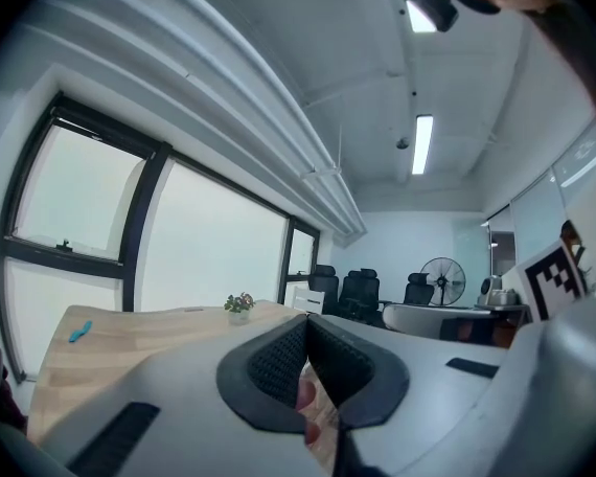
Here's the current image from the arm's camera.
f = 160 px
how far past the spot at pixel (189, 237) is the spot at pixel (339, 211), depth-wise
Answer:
By about 4.3 ft.
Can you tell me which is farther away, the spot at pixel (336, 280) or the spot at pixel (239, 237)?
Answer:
I'd go with the spot at pixel (336, 280).
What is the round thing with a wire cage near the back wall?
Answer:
A large fan
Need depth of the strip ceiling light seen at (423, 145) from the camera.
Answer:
The depth is 5.2 ft.
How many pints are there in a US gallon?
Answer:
There are 8 US pints in a US gallon.
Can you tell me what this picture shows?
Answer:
It shows a wide-angle view from a gripper over a wooden table in an office-like room with windows, black chairs and a fan.
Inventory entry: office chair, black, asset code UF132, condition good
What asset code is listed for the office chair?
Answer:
The office chair's asset code is UF132.
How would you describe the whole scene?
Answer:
A gripper with dark jaws fills the foreground, with a light wooden table holding a small potted plant and a blue object beyond it. Large dark-framed windows line the left side, and pipes run along near the ceiling. Black office chairs and a large fan stand towards the back of the room.
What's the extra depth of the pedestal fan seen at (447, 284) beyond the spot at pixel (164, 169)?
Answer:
Something like 3.3 ft.
